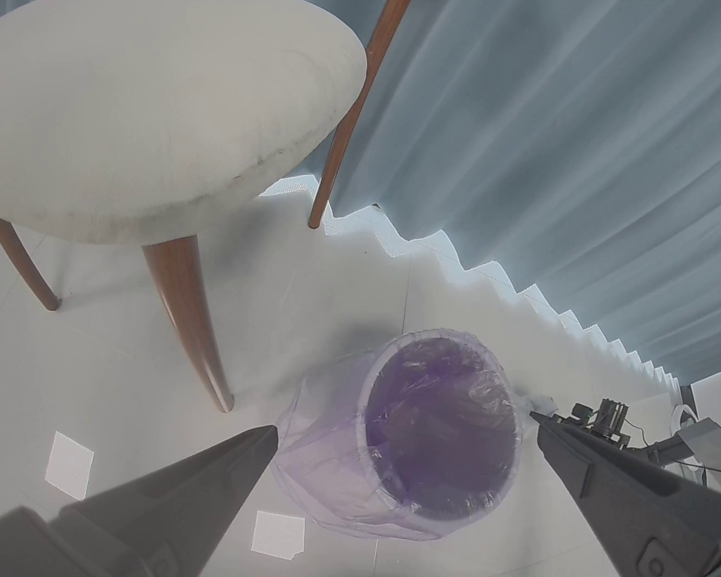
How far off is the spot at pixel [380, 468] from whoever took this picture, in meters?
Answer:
It's roughly 0.260 m from the lens.
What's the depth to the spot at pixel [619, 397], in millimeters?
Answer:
The camera is 811 mm from the spot at pixel [619, 397].
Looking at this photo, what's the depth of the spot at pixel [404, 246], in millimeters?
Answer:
Around 793 mm.
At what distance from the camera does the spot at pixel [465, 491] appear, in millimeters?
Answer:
Roughly 264 mm from the viewpoint.
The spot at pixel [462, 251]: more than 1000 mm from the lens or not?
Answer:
Nope
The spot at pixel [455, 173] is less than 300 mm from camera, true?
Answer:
Nope
